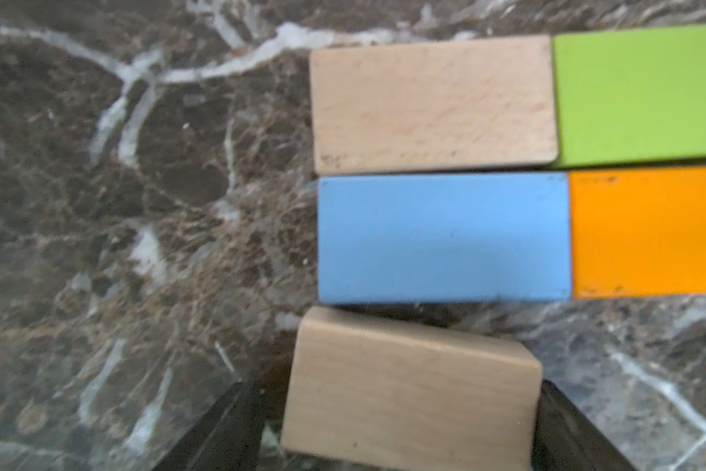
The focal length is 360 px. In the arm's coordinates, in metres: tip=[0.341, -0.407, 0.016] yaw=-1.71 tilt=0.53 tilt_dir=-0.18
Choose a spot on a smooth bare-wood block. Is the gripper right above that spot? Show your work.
Smooth bare-wood block: pixel (413, 399)
Spot straight below the gripper: (390, 399)
Gap right in the picture ≈ 0.005 m
Gap up in the picture ≈ 0.006 m
Picture right, in the arm's axes = (cos(yaw), sin(yaw)) = (cos(-1.71), sin(-1.71)) = (-0.139, -0.990)
Picture up, in the arm's axes = (-sin(yaw), cos(yaw)) = (0.990, -0.139)
Move = gap right × picture right + gap up × picture up = 0.005 × (-0.139, -0.990) + 0.006 × (0.990, -0.139) = (0.005, -0.006) m
Goal = tip + move = (0.341, -0.407) + (0.005, -0.006) = (0.346, -0.413) m
Distance to move = √(0.005² + (-0.006)²) = 0.008 m
Lined up (within 0.02 m)? 0.008 < 0.02, so yes
